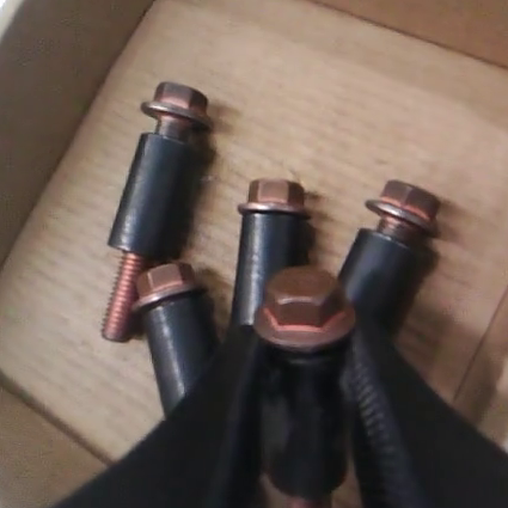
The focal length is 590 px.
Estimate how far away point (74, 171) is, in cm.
19.3
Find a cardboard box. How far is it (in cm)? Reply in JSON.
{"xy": [485, 77], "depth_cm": 16.1}
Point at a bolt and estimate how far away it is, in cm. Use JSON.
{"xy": [305, 313], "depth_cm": 10.5}
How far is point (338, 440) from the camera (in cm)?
11.1
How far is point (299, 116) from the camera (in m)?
0.178
